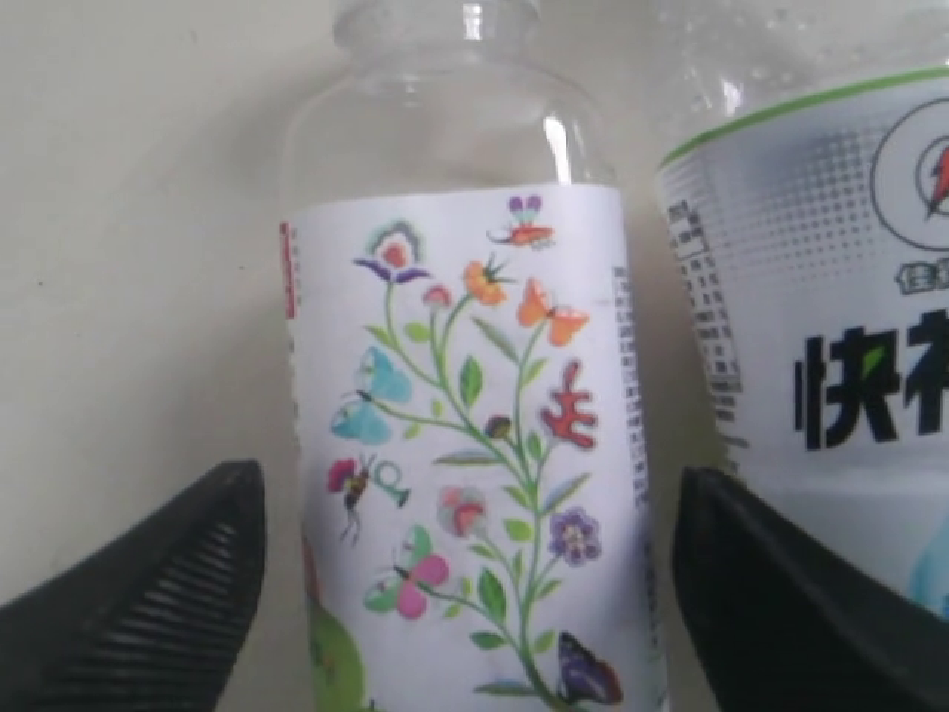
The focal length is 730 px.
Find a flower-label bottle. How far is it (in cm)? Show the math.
Pixel: (476, 482)
Edges: (293, 370), (633, 347)
Apparent size = sqrt((633 - 293)^2 + (370 - 347)^2) = 341 px
Real size ≈ 5.8 cm
Depth = focal length * real size / apparent size = 730 * 5.8 / 341 = 12.4 cm
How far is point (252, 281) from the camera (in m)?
0.188
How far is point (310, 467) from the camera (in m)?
0.122
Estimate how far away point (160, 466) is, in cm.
18.6
